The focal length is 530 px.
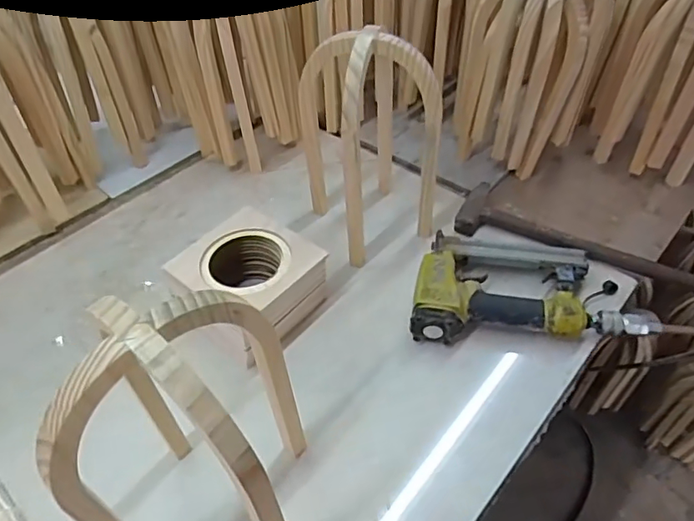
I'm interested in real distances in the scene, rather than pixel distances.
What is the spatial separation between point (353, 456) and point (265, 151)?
0.473m

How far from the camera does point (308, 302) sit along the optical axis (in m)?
0.577

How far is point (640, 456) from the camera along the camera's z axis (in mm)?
1178

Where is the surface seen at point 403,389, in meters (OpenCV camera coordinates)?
(0.057, 0.132, 0.539)

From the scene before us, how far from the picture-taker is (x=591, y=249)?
0.631 m

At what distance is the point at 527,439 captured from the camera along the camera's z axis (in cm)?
49.2

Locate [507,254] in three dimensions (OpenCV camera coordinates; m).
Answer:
(0.187, -0.007, 0.615)

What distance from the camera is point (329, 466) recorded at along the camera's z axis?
1.596 feet

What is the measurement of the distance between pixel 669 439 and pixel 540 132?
2.706 feet

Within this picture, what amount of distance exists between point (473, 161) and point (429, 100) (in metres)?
0.265

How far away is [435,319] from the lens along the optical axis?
0.536 m

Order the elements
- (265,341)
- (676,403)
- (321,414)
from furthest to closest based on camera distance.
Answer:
(676,403) → (321,414) → (265,341)

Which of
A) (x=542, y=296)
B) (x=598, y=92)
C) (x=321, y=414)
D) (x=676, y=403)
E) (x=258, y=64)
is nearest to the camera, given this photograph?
(x=321, y=414)

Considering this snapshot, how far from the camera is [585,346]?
549 millimetres

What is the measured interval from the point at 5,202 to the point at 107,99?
0.196 meters

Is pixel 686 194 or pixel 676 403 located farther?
pixel 676 403

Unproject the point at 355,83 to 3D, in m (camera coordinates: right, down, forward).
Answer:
(0.008, -0.167, 0.498)

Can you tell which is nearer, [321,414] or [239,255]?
[321,414]

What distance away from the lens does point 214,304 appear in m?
0.309

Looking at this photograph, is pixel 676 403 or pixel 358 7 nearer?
pixel 358 7

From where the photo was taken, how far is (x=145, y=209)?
73.5cm

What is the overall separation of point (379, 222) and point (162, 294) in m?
0.288

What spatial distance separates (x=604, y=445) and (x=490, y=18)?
0.992 m
